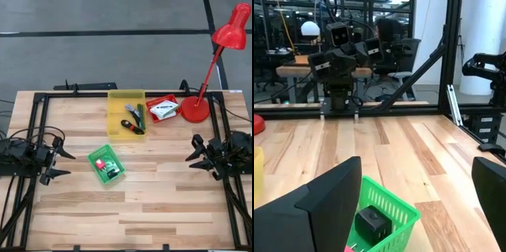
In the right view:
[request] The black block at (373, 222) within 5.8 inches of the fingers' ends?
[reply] nope
